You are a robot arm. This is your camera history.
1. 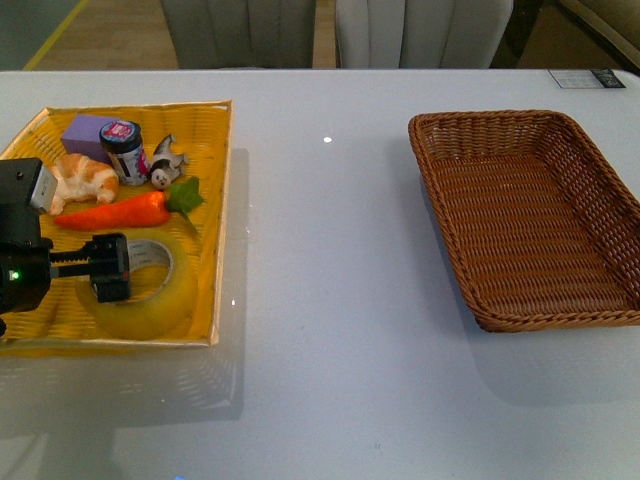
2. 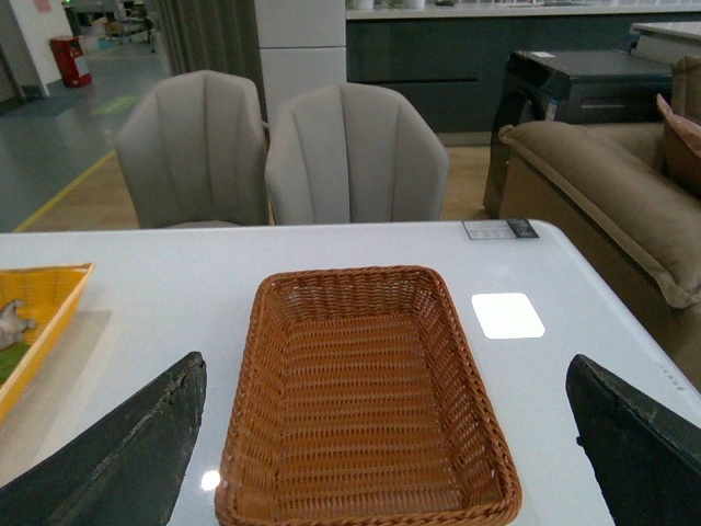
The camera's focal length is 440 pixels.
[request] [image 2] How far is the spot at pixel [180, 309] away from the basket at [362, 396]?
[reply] roughly 0.315 m
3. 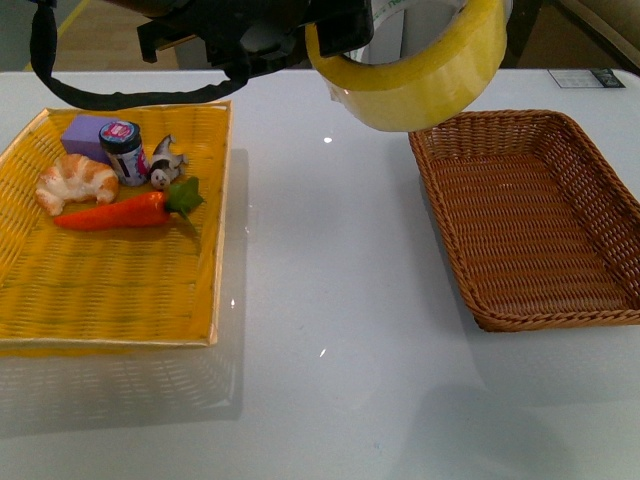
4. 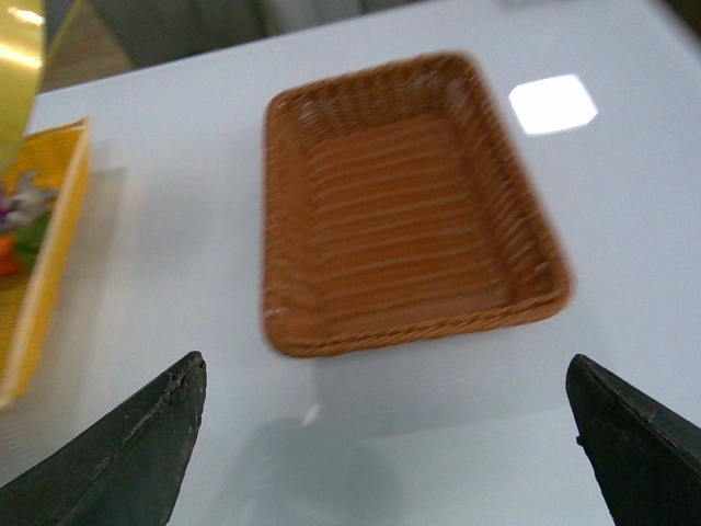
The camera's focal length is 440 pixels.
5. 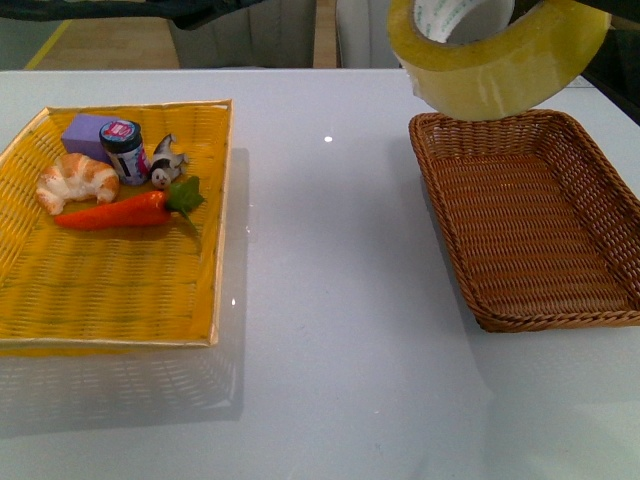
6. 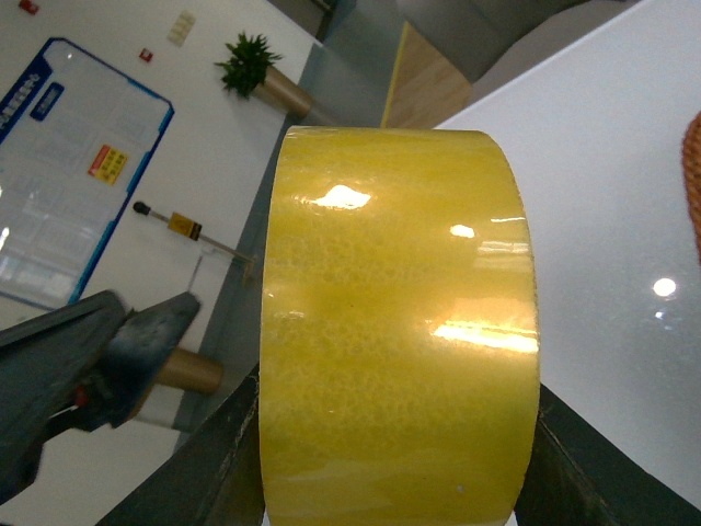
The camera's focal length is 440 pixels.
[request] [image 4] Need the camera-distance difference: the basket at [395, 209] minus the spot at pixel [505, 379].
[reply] I'd say 0.105 m.
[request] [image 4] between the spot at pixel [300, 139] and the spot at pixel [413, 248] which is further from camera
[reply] the spot at pixel [300, 139]
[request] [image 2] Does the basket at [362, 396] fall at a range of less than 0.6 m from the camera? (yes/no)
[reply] yes
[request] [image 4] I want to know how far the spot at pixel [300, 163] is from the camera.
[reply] Estimated at 0.493 m.
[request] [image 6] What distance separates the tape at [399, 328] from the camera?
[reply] I'd estimate 0.072 m.
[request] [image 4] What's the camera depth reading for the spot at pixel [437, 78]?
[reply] It's roughly 0.495 m from the lens.
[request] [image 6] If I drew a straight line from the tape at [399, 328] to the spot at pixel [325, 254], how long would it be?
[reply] That's roughly 0.018 m.
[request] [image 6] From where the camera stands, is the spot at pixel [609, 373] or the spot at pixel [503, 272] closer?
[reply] The spot at pixel [503, 272] is nearer.
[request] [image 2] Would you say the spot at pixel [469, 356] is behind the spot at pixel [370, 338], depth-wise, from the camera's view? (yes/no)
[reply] no
